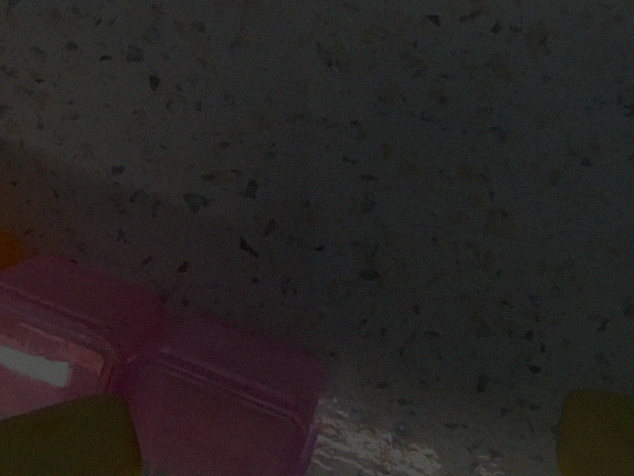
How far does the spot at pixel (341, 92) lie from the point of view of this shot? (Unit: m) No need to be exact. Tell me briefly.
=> Roughly 0.10 m from the viewpoint.
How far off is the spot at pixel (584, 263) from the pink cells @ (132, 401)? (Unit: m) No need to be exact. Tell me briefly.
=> Just about 0.07 m.
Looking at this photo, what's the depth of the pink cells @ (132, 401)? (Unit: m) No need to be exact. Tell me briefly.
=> Somewhere near 0.10 m.
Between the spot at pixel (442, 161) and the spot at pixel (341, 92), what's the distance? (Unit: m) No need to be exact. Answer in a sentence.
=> That's roughly 0.02 m.
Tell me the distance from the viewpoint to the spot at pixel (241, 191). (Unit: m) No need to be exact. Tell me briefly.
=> Depth: 0.11 m.
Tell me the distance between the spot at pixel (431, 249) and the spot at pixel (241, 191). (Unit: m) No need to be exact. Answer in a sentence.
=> It's about 0.03 m.
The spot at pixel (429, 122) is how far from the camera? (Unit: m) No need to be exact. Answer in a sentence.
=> Its depth is about 0.10 m.
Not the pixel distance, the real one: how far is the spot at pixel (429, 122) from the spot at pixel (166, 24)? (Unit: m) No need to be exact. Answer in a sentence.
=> It's about 0.05 m.
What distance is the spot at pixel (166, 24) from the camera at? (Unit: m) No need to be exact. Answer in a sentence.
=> The camera is 0.11 m from the spot at pixel (166, 24).
